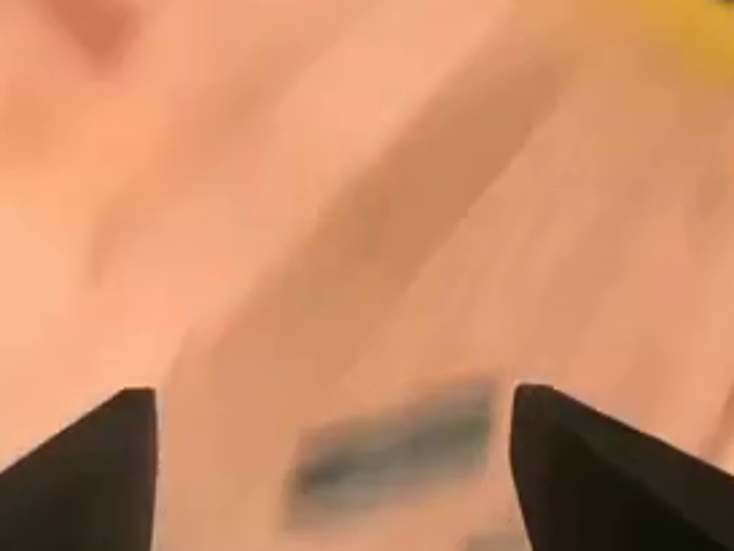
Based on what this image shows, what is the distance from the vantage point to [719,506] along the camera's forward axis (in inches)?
3.01

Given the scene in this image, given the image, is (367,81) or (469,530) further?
(367,81)

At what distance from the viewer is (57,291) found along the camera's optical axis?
0.989 feet

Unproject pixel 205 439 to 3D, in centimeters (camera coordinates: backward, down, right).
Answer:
(-30.3, 5.8, -5.8)

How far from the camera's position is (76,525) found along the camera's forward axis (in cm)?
7.0

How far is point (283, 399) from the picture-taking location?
32.1 cm

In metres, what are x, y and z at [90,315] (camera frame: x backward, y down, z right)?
(-0.303, 0.014, -0.100)

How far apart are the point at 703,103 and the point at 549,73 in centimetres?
9.1

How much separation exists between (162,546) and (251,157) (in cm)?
15.7

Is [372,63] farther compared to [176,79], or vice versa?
[372,63]

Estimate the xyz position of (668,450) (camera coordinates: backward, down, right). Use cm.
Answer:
(-8.9, 1.7, 2.9)

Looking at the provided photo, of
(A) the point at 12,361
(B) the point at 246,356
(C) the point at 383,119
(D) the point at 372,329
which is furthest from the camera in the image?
(C) the point at 383,119

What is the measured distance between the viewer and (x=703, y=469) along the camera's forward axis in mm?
85

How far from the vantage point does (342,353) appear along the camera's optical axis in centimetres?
33.7

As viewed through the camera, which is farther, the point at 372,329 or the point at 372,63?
the point at 372,63

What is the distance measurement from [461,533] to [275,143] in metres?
0.17

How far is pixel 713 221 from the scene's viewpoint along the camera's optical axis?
0.44 m

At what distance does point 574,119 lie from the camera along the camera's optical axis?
1.421 ft

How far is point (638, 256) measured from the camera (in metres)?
0.41

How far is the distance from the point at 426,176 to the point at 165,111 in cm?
11.6

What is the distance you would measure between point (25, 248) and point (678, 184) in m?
0.31

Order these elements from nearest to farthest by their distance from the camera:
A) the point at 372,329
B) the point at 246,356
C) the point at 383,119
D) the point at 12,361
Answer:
the point at 12,361 → the point at 246,356 → the point at 372,329 → the point at 383,119

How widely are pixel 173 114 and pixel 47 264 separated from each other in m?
0.08
